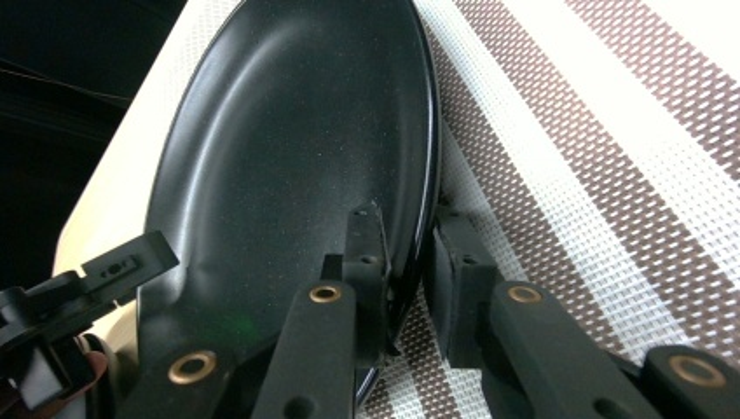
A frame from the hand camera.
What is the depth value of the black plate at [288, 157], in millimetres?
180 mm
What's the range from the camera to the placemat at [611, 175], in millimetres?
89 mm
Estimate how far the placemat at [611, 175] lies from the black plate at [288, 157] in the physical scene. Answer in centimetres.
13.3 cm
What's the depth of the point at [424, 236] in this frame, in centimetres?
8.4 cm
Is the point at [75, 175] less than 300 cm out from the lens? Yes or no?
yes
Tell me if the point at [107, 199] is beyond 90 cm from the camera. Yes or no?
no
